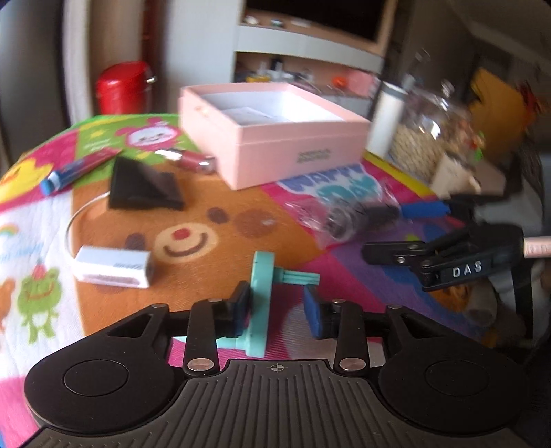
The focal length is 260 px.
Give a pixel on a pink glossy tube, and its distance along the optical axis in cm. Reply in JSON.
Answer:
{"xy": [193, 159], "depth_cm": 26.7}

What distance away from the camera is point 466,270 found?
0.121 m

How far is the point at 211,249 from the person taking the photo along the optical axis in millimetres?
199

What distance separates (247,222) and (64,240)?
175 millimetres

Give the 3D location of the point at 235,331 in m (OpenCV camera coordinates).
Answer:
(-0.017, 0.043, 0.099)

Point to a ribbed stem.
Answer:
[299, 278]

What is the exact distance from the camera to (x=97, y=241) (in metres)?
0.183

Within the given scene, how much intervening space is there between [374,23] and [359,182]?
3074 millimetres

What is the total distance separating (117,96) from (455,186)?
4.285 feet

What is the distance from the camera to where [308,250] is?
0.212m

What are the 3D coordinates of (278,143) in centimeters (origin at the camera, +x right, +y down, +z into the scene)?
(0.1, -8.3, 25.0)

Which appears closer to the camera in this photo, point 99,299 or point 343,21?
point 99,299

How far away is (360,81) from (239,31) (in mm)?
1702

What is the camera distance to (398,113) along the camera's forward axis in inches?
23.86

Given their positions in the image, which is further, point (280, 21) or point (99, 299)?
point (280, 21)

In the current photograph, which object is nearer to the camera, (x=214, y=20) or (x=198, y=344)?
(x=198, y=344)

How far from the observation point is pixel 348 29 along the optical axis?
204.3cm

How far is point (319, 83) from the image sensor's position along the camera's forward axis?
8.325ft

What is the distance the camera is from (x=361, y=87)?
2.607 metres
